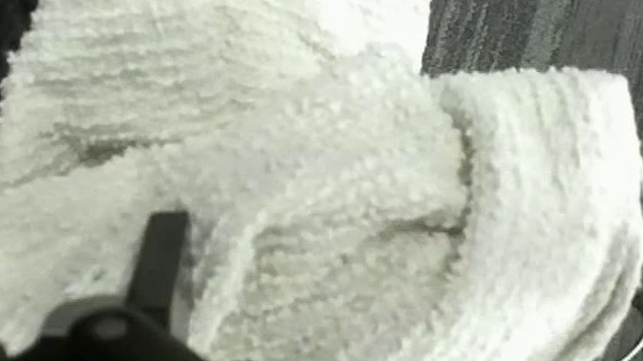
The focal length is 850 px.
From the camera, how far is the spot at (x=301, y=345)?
roughly 165 millimeters
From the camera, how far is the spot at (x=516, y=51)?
roughly 1609 millimeters
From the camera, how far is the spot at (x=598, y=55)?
roughly 1723 millimeters
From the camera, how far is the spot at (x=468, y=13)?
roughly 1535 millimeters
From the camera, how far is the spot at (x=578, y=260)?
roughly 169 millimeters
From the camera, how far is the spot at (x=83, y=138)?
roughly 195 millimeters
